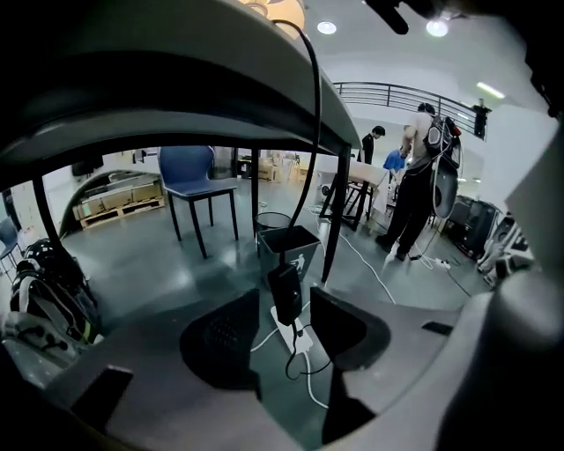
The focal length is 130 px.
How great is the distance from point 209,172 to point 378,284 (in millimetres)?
3832

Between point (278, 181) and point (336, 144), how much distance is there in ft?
11.93

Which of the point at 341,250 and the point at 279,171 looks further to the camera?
the point at 279,171

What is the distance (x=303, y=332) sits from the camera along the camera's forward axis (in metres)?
0.45

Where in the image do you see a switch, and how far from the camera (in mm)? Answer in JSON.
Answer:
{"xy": [284, 296], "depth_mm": 103}

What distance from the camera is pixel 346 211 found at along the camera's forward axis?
82.07 inches

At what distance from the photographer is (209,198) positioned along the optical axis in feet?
3.42

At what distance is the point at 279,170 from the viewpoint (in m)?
3.79

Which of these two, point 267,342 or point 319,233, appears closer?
point 267,342

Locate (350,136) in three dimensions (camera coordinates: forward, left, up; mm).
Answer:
(316, -189, 249)

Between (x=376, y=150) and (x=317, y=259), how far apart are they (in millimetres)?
4287

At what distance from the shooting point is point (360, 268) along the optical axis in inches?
35.57

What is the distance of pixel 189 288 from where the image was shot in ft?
1.87

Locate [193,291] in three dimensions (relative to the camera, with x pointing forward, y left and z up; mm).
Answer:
(564, 462, -346)

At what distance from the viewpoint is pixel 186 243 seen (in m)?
0.88

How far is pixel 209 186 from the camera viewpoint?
0.80 meters

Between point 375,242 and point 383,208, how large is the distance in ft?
1.34

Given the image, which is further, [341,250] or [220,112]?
[341,250]
